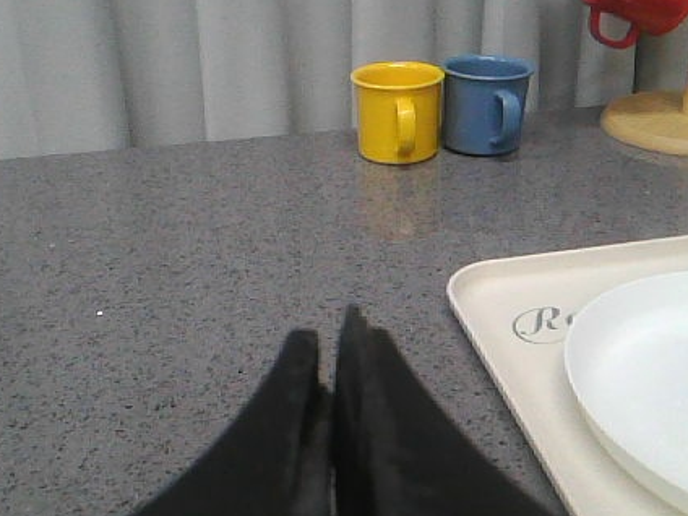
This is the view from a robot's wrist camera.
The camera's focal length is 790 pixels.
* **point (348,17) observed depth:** 69.4 cm.
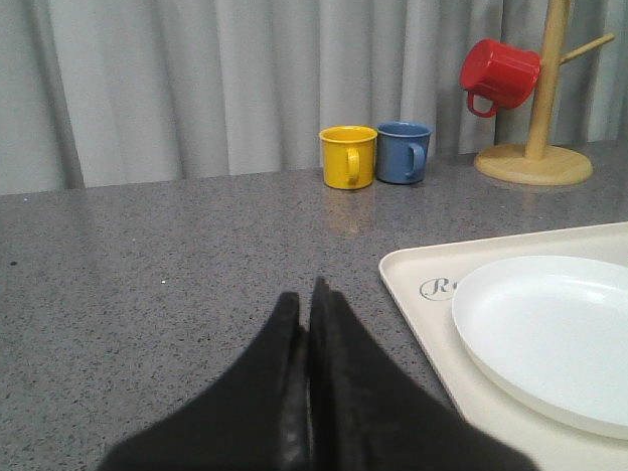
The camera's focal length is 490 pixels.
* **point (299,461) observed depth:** 6.5 cm.
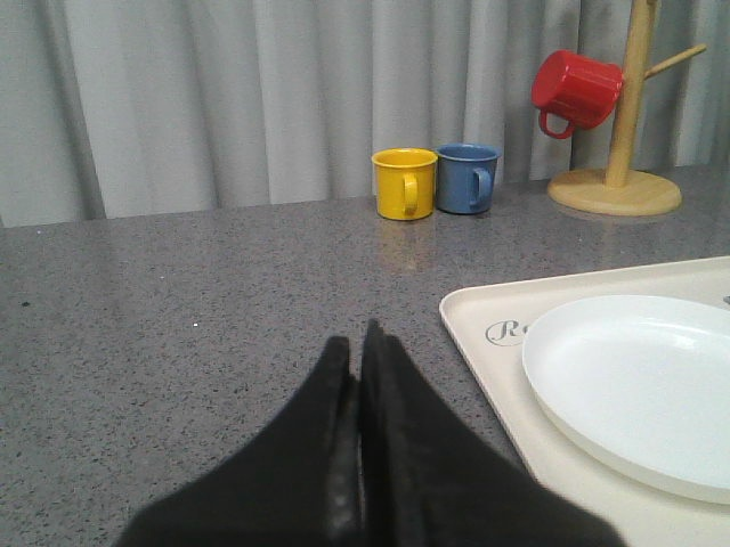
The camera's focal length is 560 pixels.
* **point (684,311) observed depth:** 41.1 cm.
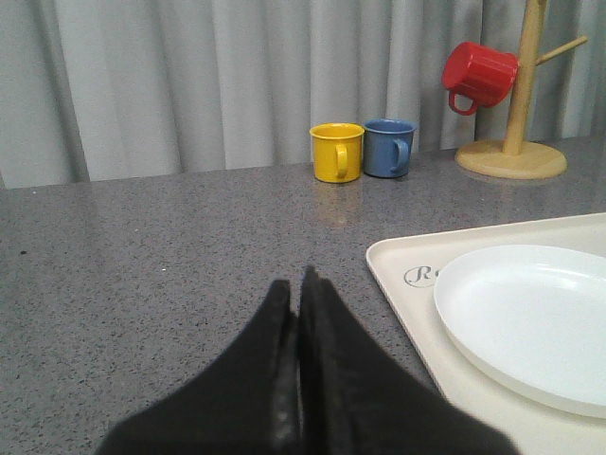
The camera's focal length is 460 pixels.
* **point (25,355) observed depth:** 35.2 cm.
